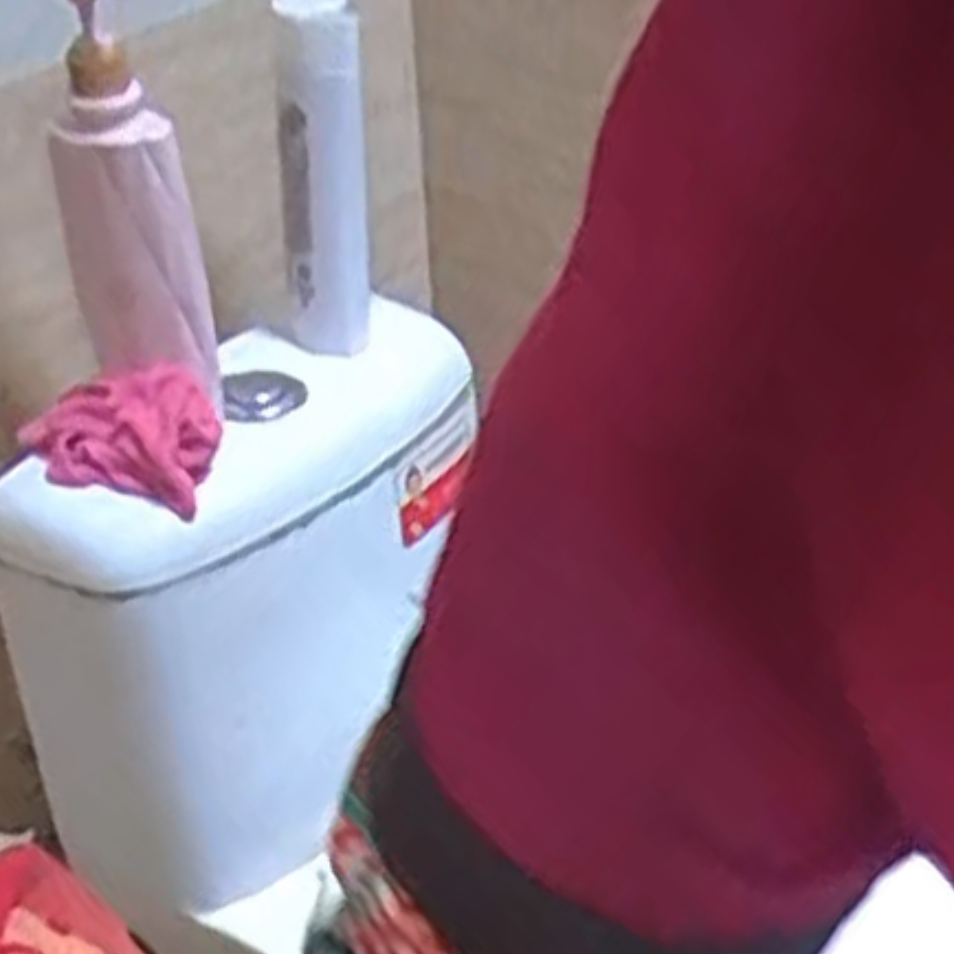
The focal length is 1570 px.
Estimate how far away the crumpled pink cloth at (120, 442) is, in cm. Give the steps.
Edges: (19, 436), (222, 436)
True size ≈ 12.2 cm
Apparent size = 222 - 19 = 203 px
Distance from the camera = focal length * true size / apparent size = 1570 * 12.2 / 203 = 94.4 cm
